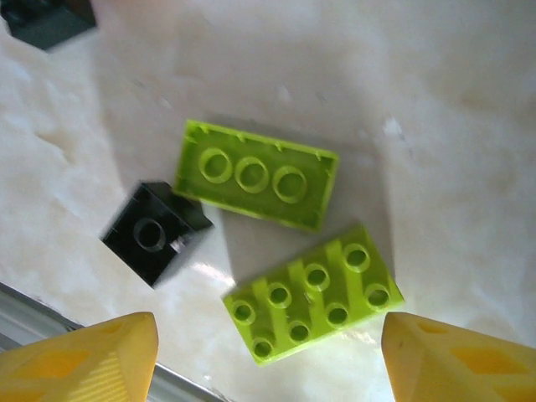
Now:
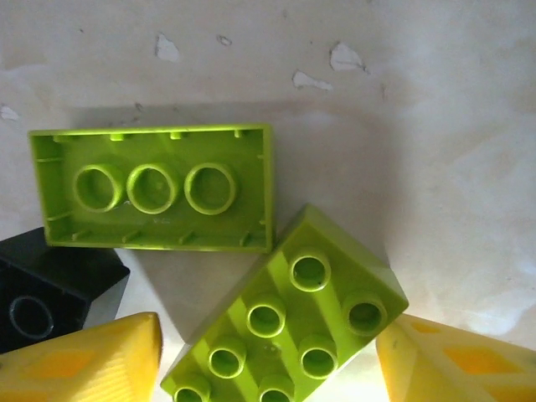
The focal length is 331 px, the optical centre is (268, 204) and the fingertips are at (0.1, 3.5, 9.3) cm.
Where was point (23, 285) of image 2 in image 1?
[154, 212]
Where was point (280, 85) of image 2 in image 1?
[348, 134]
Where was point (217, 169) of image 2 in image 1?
[300, 175]
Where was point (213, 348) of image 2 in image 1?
[276, 285]
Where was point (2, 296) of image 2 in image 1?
[135, 215]
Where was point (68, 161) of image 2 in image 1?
[199, 144]
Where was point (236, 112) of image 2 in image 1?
[316, 142]
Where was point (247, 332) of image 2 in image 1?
[298, 282]
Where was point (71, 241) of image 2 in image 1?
[188, 194]
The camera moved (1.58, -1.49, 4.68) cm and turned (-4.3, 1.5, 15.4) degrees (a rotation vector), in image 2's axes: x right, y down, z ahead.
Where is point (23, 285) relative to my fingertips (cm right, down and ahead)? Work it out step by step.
Same point in image 1: (154, 212)
Lens distortion: small
Without the rotation = (154, 212) rotated by (4.3, -1.5, -15.4) degrees = (148, 219)
Parallax in x = 148 - 23 = 125 px
Pixels from centre = 148 - 268 = -120 px
Depth = (focal length * move right - pixels from centre * move ahead) / parallax = (331 * 1.58 - (-120) * 4.68) / 125 = (522.98 - (-561.6)) / 125 = 1084.58 / 125 = 8.7 cm
Right of the camera = (x - centre x) * depth / focal length = (23 - 268) * 8.7 / 331 = -6.4 cm
Down from the camera = (y - centre y) * depth / focal length = (285 - 204) * 8.7 / 331 = 2.1 cm
From the fingertips = (right, down, depth) - fingertips = (-6.4, 2.1, 8.7) - (0.1, 3.5, 9.3) = (-6.5, -1.4, -0.6) cm
If I closed now, would that point be between the fingertips? no
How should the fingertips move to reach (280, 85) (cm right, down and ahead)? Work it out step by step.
Same point in image 1: (348, 134)
Lens distortion: small
Without the rotation = (348, 134) rotated by (4.3, -1.5, -15.4) degrees = (315, 90)
Parallax in x = 315 - 280 = 35 px
Pixels from centre = 315 - 268 = 47 px
Depth = (focal length * move right - pixels from centre * move ahead) / parallax = (331 * 1.58 - 47 * 4.68) / 35 = (522.98 - 219.96) / 35 = 303.02 / 35 = 8.7 cm
Right of the camera = (x - centre x) * depth / focal length = (280 - 268) * 8.7 / 331 = 0.3 cm
Down from the camera = (y - centre y) * depth / focal length = (85 - 204) * 8.7 / 331 = -3.1 cm
From the fingertips = (right, down, depth) - fingertips = (0.3, -3.1, 8.7) - (0.1, 3.5, 9.3) = (0.2, -6.6, -0.6) cm
If I closed now, would that point be between the fingertips? no
